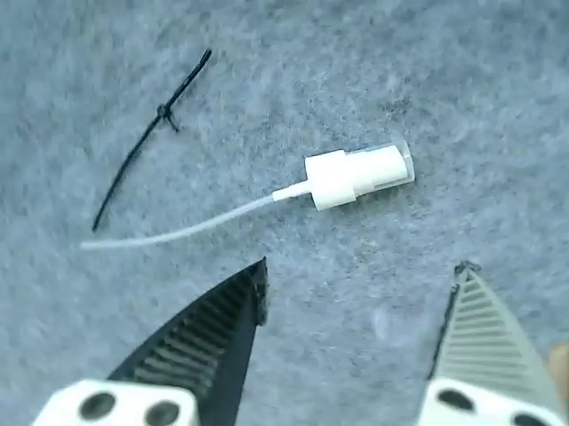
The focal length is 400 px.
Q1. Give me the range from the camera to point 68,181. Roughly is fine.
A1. Close to 20 cm.

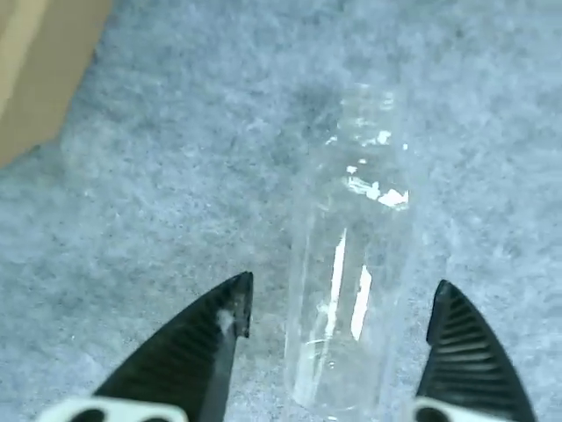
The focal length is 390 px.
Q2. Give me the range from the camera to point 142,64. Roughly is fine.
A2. Close to 13 cm.

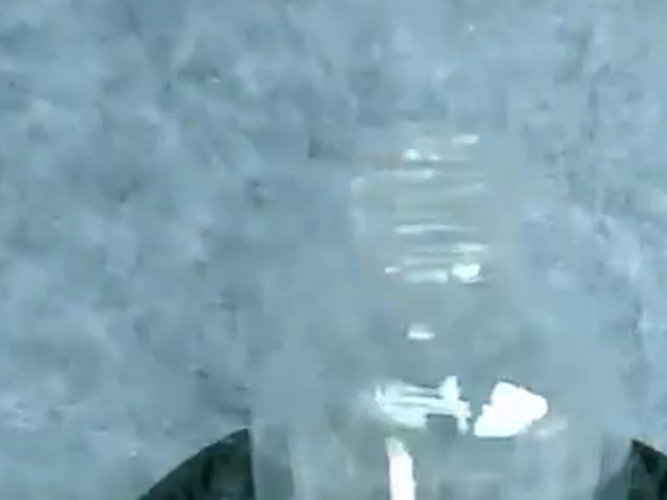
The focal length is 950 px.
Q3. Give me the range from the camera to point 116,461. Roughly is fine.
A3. Close to 14 cm.

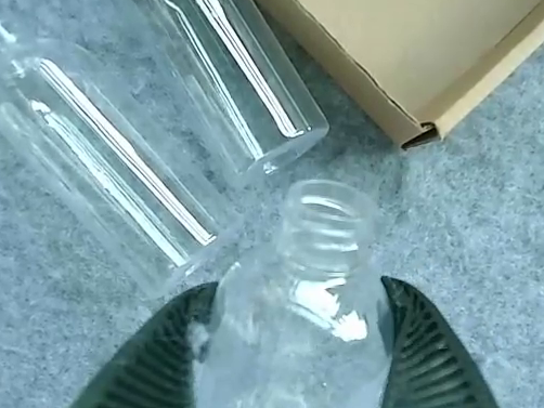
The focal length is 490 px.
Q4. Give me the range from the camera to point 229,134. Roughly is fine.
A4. Close to 20 cm.

